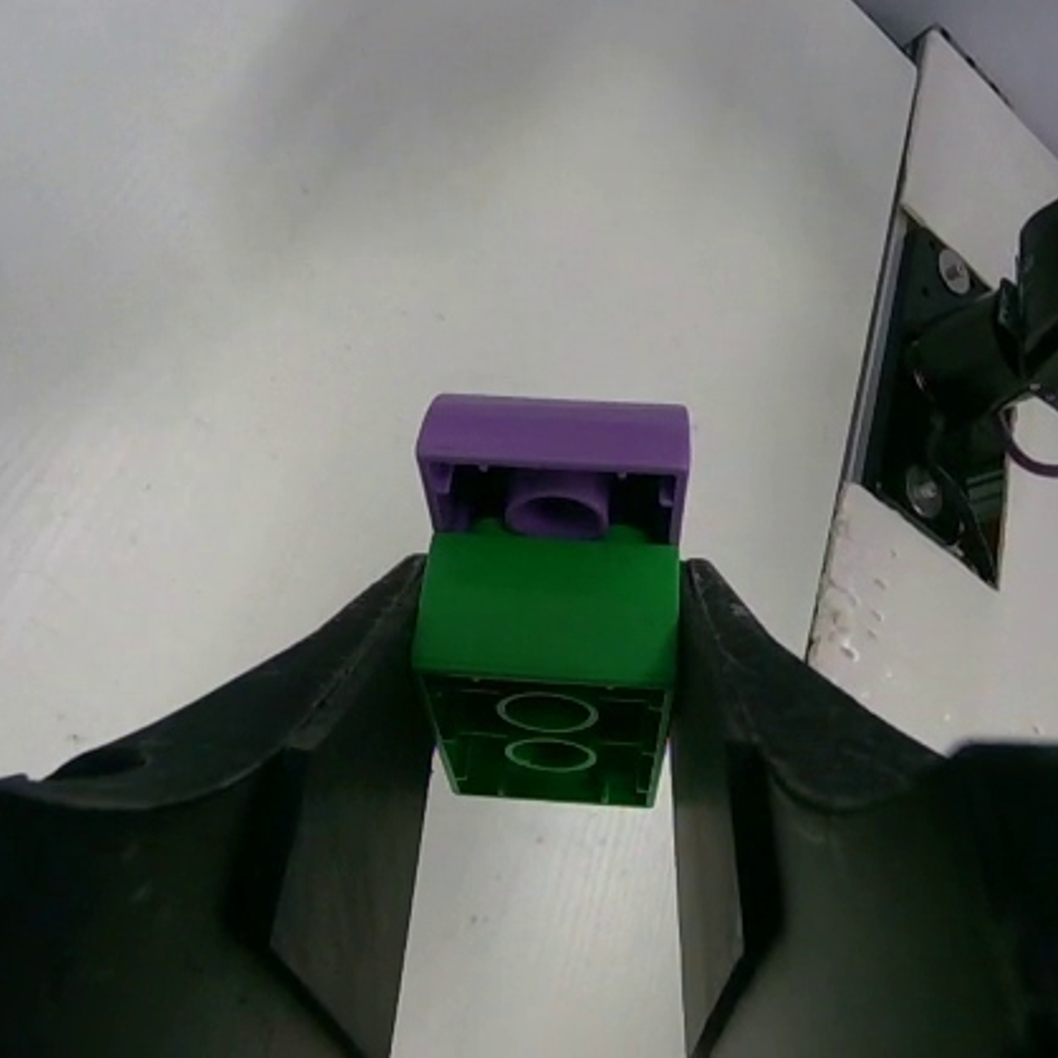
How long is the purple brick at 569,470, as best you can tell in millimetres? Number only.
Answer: 30
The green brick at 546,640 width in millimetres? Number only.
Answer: 30
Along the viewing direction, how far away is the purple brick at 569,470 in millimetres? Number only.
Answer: 116
